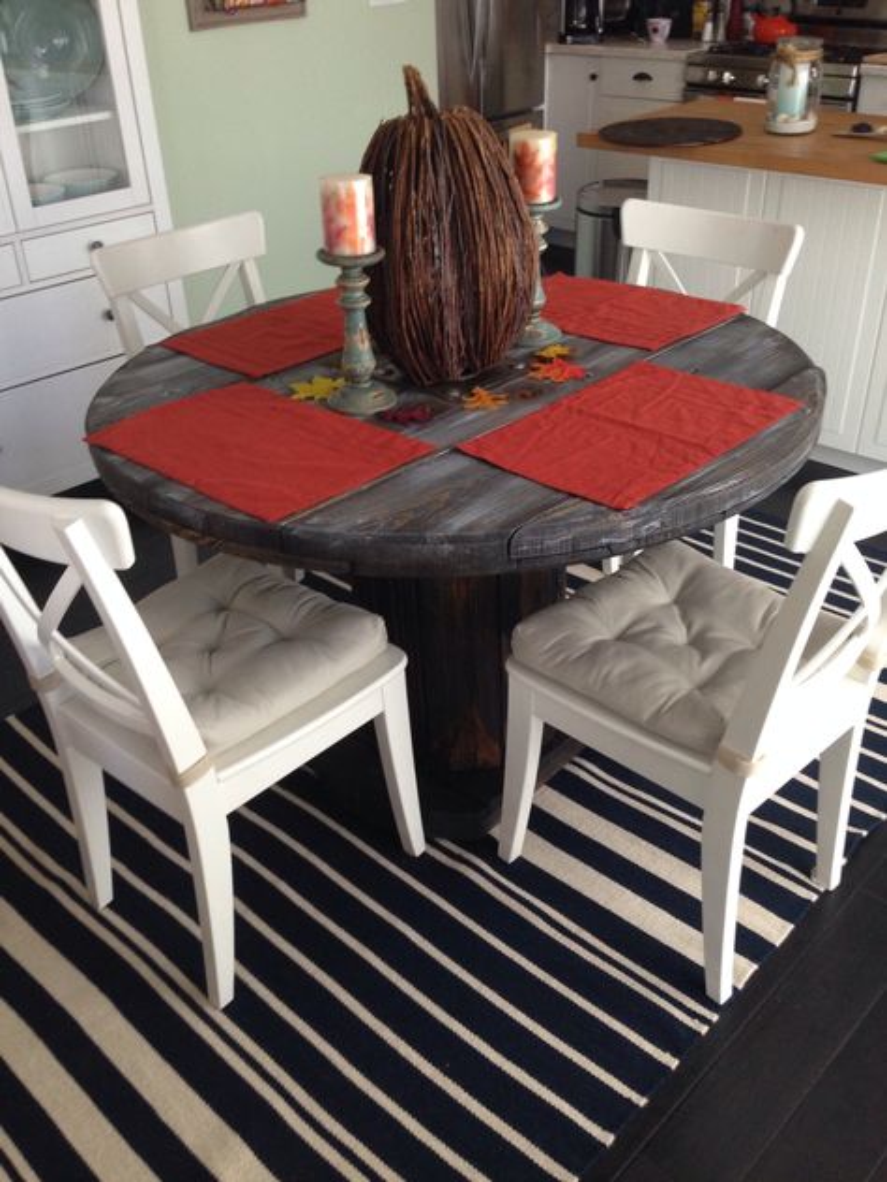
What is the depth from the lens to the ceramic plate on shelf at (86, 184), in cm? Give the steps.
Edge pixels: (42, 182), (120, 173)
Physical span parallel to the image plane ~ 20.6 cm
Apparent span = sqrt((120 - 42)**2 + (182 - 173)**2) = 79 px
Focal length ~ 1090 px
Depth = focal length * physical span / apparent span = 1090 * 20.6 / 79 = 284.2 cm
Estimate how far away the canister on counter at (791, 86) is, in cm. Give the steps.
Edge pixels: (797, 37), (789, 136)
Physical span parallel to the image plane ~ 27.5 cm
Apparent span = sqrt((797 - 789)**2 + (136 - 37)**2) = 99 px
Depth = focal length * physical span / apparent span = 1090 * 27.5 / 99 = 302.8 cm
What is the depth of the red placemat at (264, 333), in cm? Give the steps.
Edge pixels: (165, 347), (336, 291)
Physical span parallel to the image plane ~ 32.6 cm
Apparent span = sqrt((336 - 165)**2 + (347 - 291)**2) = 180 px
Depth = focal length * physical span / apparent span = 1090 * 32.6 / 180 = 197.4 cm
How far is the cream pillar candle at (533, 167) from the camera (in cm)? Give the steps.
Edge pixels: (532, 128), (532, 207)
Physical span parallel to the image plane ~ 12.5 cm
Apparent span = 207 - 128 = 79 px
Depth = focal length * physical span / apparent span = 1090 * 12.5 / 79 = 172.5 cm
